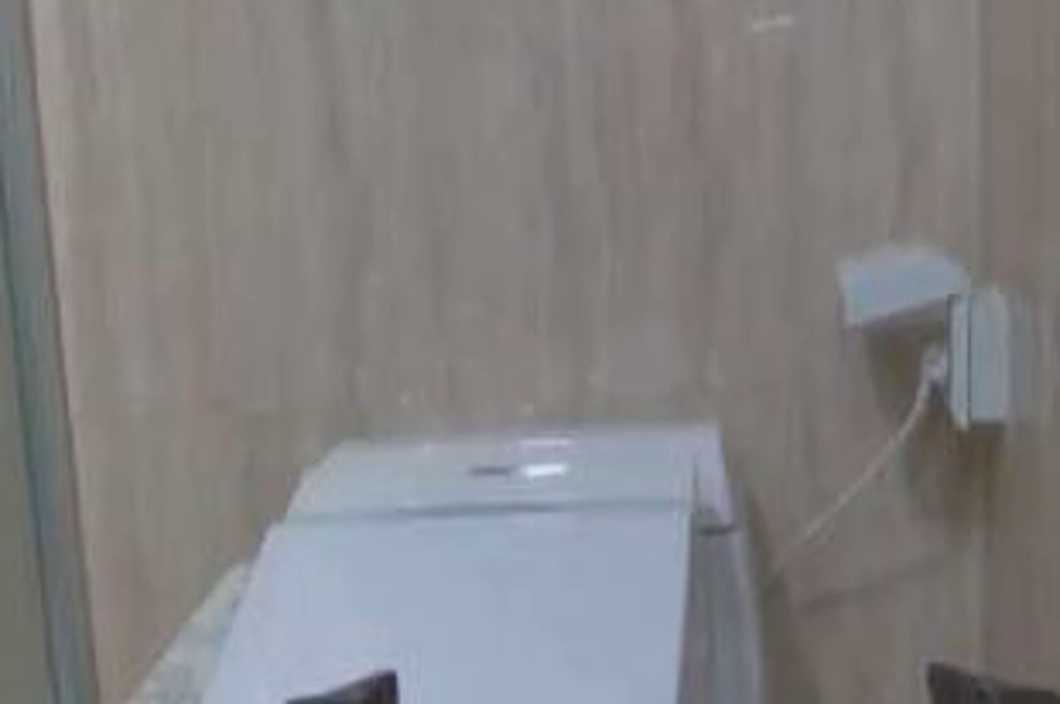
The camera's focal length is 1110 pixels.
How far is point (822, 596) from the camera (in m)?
1.25
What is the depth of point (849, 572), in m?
1.25
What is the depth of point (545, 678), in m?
0.82
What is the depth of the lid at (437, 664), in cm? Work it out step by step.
Real size ≈ 36.5 cm
Opposite edges: (220, 664), (678, 664)
Apparent size = 678 − 220 = 458 px
Distance = focal length × real size ÷ apparent size = 1110 × 36.5 ÷ 458 = 88.5 cm
